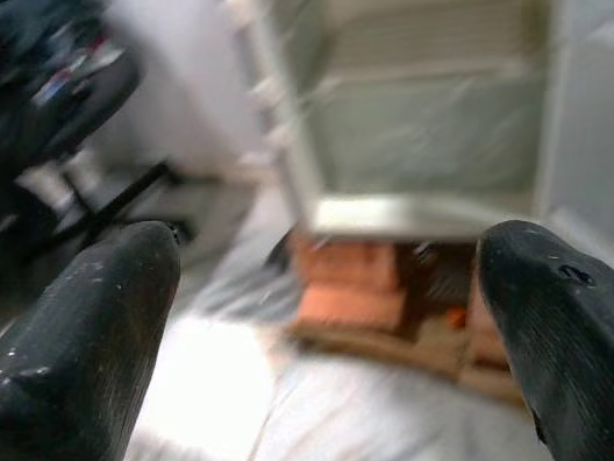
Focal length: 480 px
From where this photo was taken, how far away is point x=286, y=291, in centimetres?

Approximately 107.3 cm.

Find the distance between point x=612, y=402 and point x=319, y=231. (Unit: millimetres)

Roughly 798 mm.

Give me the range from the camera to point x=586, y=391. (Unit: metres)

Somewhere near 0.066 m.

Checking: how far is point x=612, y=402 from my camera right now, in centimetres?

Approximately 6.2 cm.

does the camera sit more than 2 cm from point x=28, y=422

Yes.

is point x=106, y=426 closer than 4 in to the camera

Yes.

